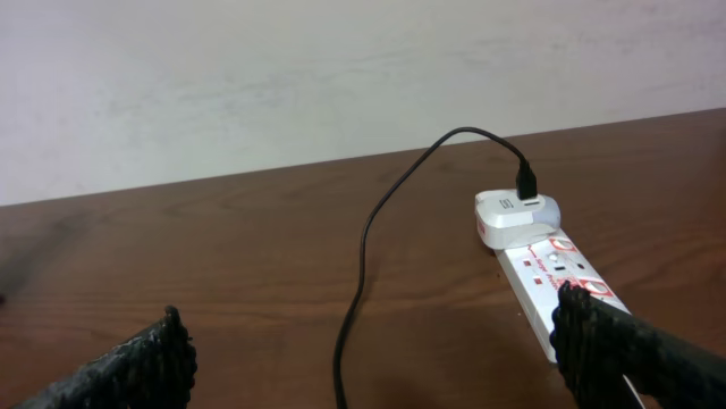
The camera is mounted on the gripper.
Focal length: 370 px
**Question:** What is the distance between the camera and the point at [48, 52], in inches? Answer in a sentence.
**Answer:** From the viewpoint of this photo, the point at [48, 52] is 21.7 inches away.

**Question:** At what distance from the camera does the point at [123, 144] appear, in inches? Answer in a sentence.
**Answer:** In camera coordinates, the point at [123, 144] has a depth of 24.6 inches.

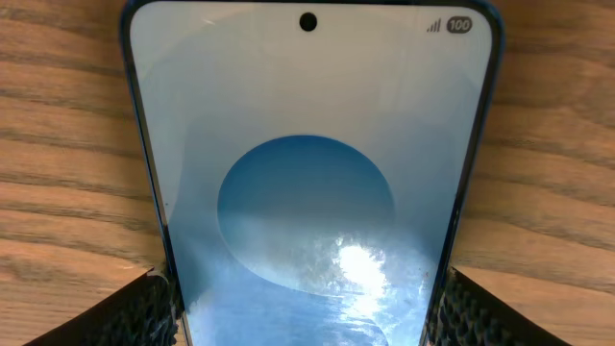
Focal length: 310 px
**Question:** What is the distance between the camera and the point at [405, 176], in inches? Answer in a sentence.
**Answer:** From the viewpoint of this photo, the point at [405, 176] is 2.8 inches away.

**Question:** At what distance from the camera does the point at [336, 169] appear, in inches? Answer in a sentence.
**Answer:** In camera coordinates, the point at [336, 169] has a depth of 2.8 inches.

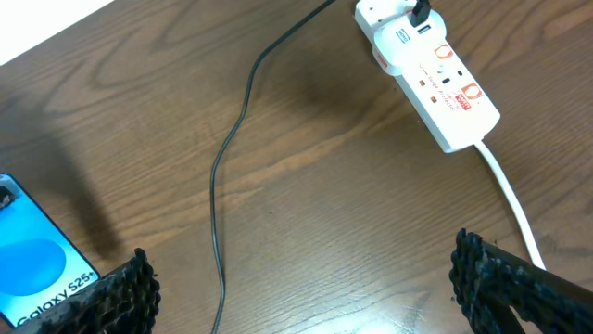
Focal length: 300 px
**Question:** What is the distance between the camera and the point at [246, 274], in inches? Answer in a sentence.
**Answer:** From the viewpoint of this photo, the point at [246, 274] is 13.6 inches away.

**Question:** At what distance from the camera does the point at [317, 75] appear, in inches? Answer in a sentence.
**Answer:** In camera coordinates, the point at [317, 75] has a depth of 14.7 inches.

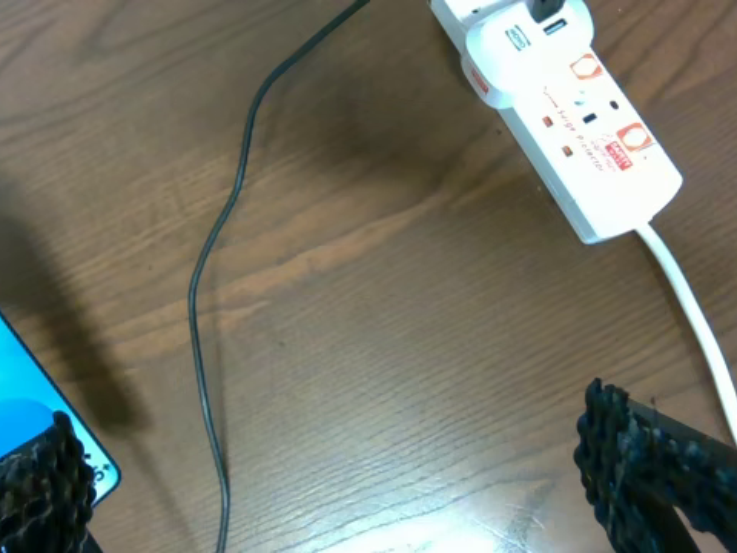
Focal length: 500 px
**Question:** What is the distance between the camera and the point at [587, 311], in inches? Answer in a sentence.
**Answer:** From the viewpoint of this photo, the point at [587, 311] is 13.1 inches away.

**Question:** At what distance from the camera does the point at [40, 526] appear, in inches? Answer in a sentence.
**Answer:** In camera coordinates, the point at [40, 526] has a depth of 3.1 inches.

